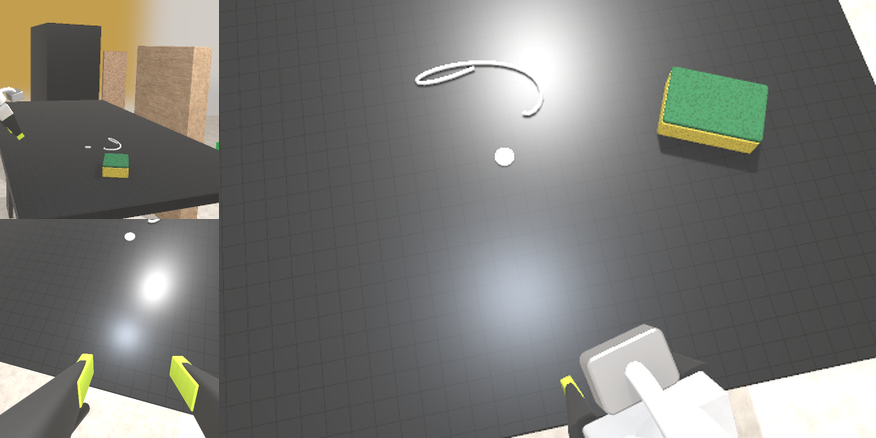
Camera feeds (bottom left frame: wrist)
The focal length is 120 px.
The distance from the camera to the coin at (129, 236) is 244 millimeters.
Checking the point at (129, 418) against the point at (60, 336), the one with less depth is the point at (60, 336).
The nearer to the camera, of the point at (3, 393) and the point at (169, 284), is the point at (169, 284).
The direct distance between the coin at (129, 236) and the point at (11, 383) works out to 1478 millimeters.
Comparing the point at (145, 281) and the point at (76, 258), the more distant object is the point at (76, 258).
The point at (11, 383) sits 1163 millimeters from the camera.
The distance of the point at (60, 336) from the point at (3, 393) is about 1400 millimeters.
